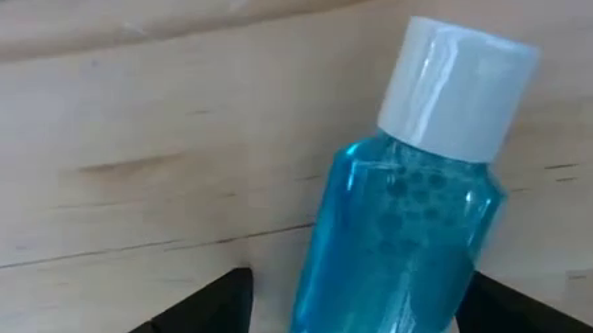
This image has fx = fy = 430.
In reality, the white cap at pixel (462, 72) is 2.3 cm wide.
